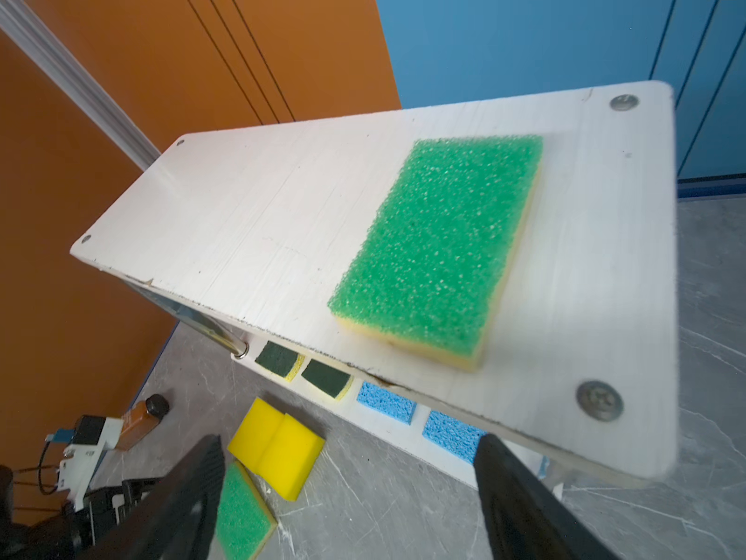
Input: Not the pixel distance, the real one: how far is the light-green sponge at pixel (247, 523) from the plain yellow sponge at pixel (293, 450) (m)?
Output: Around 0.107 metres.
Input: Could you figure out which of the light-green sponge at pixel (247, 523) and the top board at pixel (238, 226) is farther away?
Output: The light-green sponge is deeper.
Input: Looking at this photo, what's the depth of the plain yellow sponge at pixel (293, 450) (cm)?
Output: I'd say 46.3 centimetres.
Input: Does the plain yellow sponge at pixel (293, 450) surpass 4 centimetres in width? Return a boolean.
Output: True
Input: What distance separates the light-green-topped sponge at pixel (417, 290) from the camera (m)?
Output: 0.131 metres from the camera.
